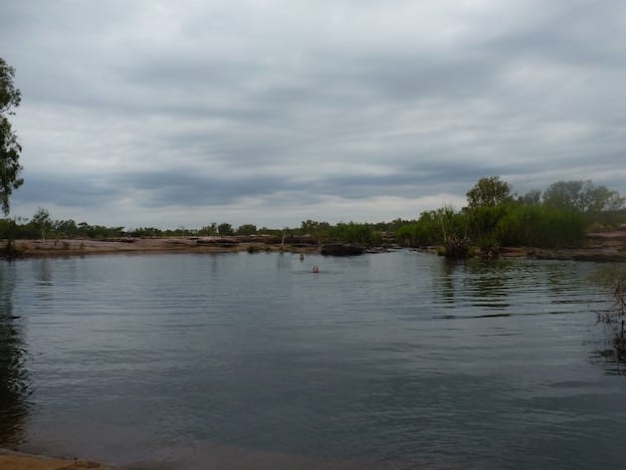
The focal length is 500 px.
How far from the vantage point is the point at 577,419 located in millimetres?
11623

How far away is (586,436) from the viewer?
35.2ft

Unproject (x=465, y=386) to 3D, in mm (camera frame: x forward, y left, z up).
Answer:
(14128, -4361, -4349)

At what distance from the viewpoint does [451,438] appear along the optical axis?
10683 mm

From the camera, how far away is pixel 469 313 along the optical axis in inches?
1076

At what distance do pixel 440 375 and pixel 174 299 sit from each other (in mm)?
25737

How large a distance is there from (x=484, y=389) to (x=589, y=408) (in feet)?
8.61

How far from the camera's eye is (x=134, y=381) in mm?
15349

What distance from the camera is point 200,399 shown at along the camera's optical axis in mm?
13456

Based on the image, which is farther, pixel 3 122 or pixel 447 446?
pixel 3 122

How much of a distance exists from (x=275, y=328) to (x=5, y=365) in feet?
36.9

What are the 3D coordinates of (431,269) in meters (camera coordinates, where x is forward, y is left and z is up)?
(61.33, -14.70, -4.27)

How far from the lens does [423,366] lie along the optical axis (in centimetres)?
1625

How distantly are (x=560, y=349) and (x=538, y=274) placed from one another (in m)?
34.4

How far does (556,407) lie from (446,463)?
4.62 m

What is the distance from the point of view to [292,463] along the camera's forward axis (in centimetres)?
958

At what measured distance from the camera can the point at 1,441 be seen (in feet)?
34.7

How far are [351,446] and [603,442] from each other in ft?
17.7

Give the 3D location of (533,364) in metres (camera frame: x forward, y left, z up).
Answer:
(16.33, -7.34, -4.32)

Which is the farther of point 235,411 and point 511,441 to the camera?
point 235,411

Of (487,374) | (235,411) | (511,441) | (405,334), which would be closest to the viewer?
(511,441)

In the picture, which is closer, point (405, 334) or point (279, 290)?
point (405, 334)

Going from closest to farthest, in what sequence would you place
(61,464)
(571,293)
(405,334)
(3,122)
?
1. (61,464)
2. (405,334)
3. (571,293)
4. (3,122)
